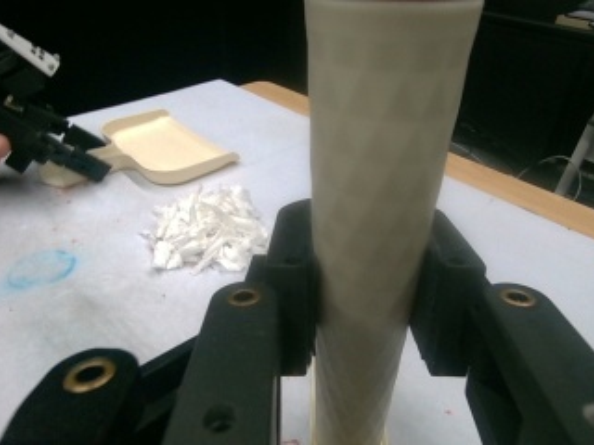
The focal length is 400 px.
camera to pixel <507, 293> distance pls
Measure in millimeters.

71

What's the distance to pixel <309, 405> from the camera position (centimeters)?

24.7

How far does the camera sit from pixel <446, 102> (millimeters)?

63

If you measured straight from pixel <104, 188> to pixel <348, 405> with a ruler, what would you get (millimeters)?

410

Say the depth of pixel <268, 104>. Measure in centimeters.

64.1

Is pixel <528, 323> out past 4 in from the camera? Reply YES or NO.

NO

